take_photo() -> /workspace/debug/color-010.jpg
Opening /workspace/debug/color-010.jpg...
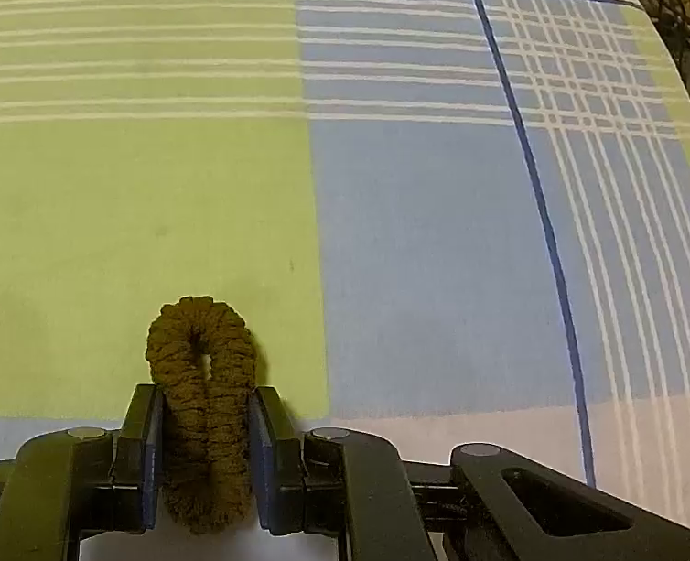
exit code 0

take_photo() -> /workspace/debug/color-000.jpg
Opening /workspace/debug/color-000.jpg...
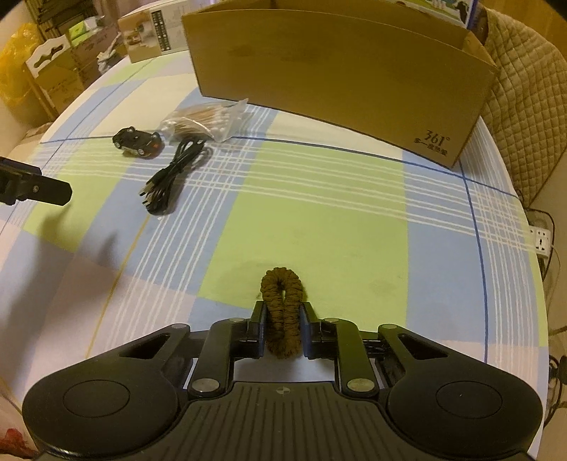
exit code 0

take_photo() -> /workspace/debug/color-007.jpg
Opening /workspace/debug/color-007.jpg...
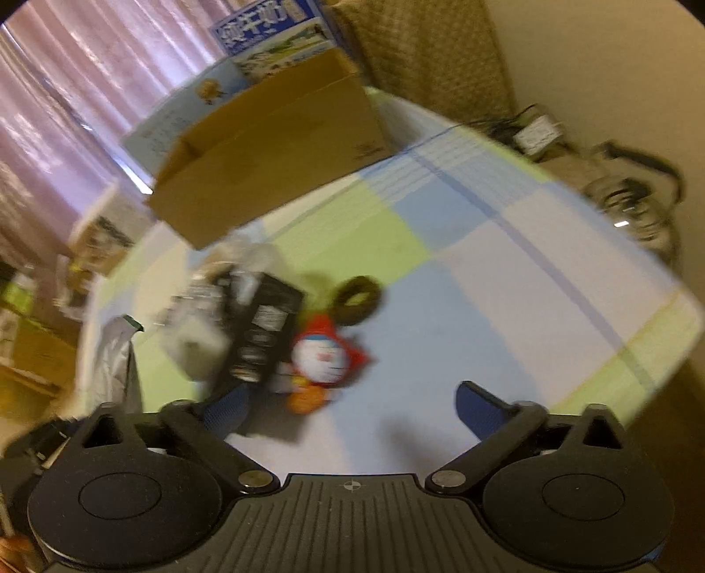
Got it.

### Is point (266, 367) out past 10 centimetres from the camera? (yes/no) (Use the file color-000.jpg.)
yes

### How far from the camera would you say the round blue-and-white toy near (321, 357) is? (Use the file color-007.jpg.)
24.5 centimetres

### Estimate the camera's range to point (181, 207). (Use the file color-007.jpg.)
40.8 centimetres

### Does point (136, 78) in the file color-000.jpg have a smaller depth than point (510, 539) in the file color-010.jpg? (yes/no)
no

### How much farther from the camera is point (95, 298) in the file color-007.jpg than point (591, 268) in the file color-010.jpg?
40.5 centimetres

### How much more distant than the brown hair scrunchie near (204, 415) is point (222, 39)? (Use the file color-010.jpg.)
8.9 centimetres

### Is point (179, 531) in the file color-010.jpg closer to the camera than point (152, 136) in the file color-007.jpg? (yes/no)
yes

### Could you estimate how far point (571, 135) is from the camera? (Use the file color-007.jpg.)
66.7 centimetres

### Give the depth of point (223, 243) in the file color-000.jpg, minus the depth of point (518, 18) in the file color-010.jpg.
-5.6 centimetres

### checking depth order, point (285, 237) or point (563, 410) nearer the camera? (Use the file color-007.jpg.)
point (563, 410)

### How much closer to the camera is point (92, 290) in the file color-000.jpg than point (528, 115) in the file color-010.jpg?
5.3 centimetres

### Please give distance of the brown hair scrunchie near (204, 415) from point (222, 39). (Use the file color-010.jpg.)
14.5 centimetres

